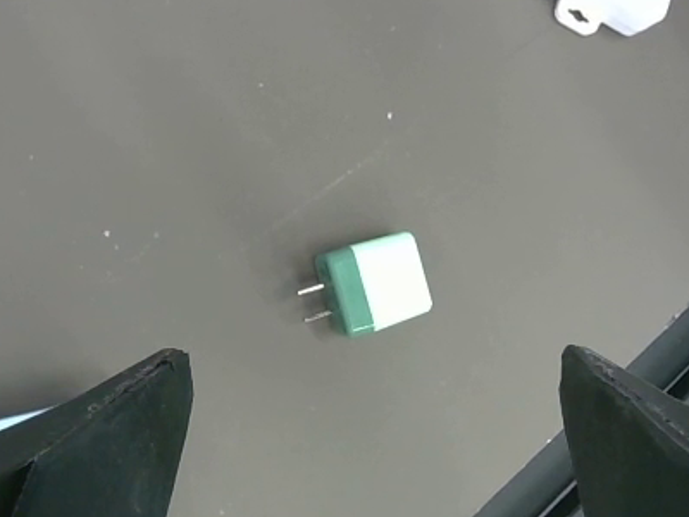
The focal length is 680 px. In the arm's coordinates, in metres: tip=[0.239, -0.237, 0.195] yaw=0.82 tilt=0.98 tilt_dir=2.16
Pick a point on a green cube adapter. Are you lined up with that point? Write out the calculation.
Green cube adapter: at (372, 281)
Spot straight below the gripper: (259, 345)
Gap right in the image ≈ 0.048 m
Gap up in the image ≈ 0.030 m
Image right, in the arm's axes = (cos(yaw), sin(yaw)) = (cos(0.82), sin(0.82)) = (0.682, 0.731)
Image up, in the arm's axes = (-sin(yaw), cos(yaw)) = (-0.731, 0.682)
Move = gap right · image right + gap up · image up = 0.048 · (0.682, 0.731) + 0.030 · (-0.731, 0.682) = (0.011, 0.056) m
New position = tip + move = (0.239, -0.237) + (0.011, 0.056) = (0.250, -0.181) m
Length of the move = √(0.011² + 0.056²) = 0.057 m
Lined up (within 0.02 m)? 0.057 ≥ 0.02, so no
